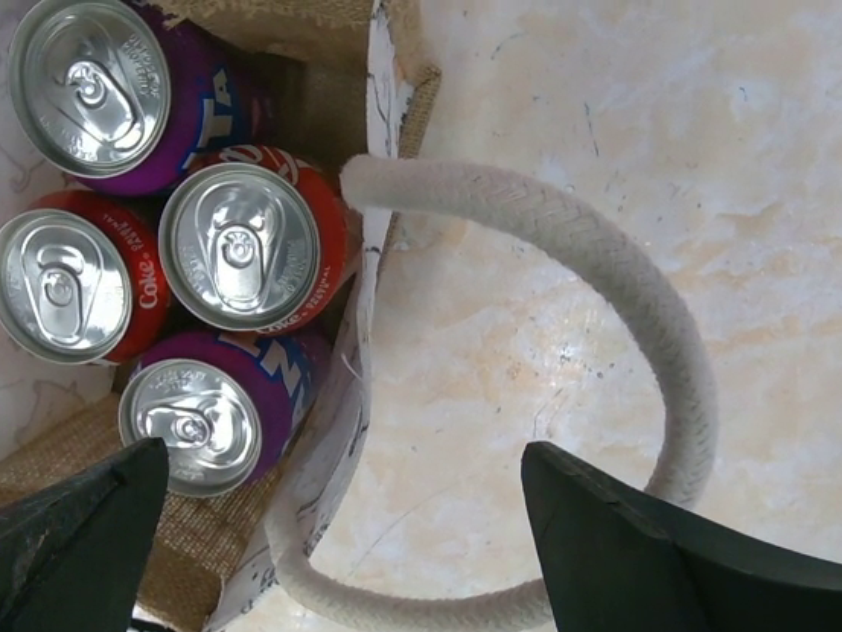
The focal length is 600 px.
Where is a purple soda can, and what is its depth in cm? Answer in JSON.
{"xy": [122, 95], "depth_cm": 18.3}
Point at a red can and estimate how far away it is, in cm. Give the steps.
Location: (75, 277)
Edges: (79, 191), (79, 363)
Size in pixels = 363 − 191 = 172 px
Physical size ≈ 6.0 cm
Depth = focal length × physical size ÷ size in pixels = 600 × 6.0 ÷ 172 = 20.9 cm
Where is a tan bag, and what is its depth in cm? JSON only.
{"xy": [186, 597], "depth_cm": 20.2}
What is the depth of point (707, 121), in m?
0.269
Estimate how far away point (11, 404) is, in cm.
24.5
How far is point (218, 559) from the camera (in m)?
0.223
